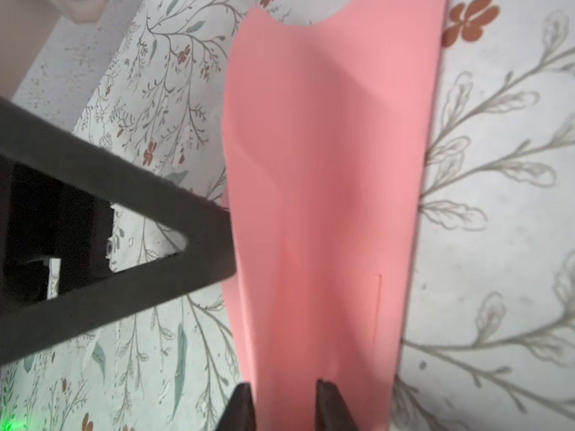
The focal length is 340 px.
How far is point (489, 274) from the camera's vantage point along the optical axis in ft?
0.271

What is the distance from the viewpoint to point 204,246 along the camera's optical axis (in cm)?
9.3

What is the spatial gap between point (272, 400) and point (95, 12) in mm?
139

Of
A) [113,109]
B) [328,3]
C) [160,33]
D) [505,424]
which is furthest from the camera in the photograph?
[113,109]

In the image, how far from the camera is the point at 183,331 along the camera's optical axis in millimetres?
155

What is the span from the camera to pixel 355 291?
100 mm

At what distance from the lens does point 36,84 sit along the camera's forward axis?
43.9cm

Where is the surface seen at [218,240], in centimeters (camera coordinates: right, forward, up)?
(-1.9, 9.4, -0.6)

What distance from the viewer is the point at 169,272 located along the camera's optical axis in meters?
0.089

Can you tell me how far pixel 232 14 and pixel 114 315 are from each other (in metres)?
0.198

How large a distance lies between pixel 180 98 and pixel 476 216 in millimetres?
205

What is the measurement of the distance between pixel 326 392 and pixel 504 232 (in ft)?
0.189

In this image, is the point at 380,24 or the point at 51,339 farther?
the point at 380,24

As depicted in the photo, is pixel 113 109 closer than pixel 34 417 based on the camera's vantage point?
No

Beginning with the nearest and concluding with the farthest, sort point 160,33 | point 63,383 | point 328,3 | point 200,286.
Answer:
point 200,286 → point 328,3 → point 63,383 → point 160,33

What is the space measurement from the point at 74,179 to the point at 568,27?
0.128 m

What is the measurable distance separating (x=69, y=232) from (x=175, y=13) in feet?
0.779

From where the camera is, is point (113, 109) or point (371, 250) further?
point (113, 109)

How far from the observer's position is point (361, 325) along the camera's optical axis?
0.316 feet

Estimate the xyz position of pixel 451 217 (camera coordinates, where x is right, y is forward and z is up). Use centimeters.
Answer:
(4.4, 9.3, 0.0)

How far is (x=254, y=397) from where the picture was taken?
91 millimetres

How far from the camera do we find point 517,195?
8.4cm

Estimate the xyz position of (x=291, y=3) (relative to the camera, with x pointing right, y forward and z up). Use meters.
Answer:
(0.002, 0.177, 0.105)
